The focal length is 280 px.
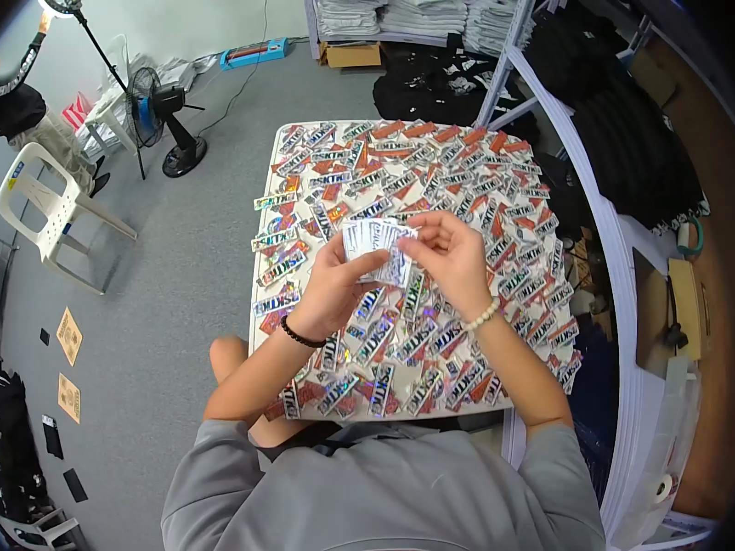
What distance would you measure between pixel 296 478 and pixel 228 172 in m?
1.260

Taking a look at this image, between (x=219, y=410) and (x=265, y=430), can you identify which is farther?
(x=265, y=430)

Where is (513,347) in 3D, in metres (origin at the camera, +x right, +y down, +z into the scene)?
(0.165, 0.078, 0.278)

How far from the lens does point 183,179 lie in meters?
1.115

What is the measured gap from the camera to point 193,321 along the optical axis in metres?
0.921

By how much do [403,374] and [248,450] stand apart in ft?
0.829

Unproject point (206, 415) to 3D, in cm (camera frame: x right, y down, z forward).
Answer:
(-20.7, 18.0, 28.8)

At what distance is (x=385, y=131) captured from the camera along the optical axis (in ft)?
1.805

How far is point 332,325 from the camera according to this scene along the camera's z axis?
0.294 m

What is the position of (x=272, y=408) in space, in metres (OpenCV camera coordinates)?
(-0.145, 0.204, 0.382)

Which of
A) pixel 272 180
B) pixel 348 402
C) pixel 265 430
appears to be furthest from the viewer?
pixel 272 180

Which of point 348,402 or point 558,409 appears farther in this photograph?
point 348,402

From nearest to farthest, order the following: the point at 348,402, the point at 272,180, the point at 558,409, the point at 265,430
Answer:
the point at 558,409
the point at 348,402
the point at 265,430
the point at 272,180

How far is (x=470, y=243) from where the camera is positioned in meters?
0.270

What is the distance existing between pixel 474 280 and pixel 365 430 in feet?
1.152

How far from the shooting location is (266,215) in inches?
19.13

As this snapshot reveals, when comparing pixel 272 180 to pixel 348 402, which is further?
pixel 272 180

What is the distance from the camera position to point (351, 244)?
1.025 ft

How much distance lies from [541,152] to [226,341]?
143.7cm

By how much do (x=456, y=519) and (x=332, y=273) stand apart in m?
0.245

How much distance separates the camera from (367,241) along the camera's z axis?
1.016 ft

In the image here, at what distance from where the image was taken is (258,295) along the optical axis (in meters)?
0.441

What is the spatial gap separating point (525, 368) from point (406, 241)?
201 millimetres
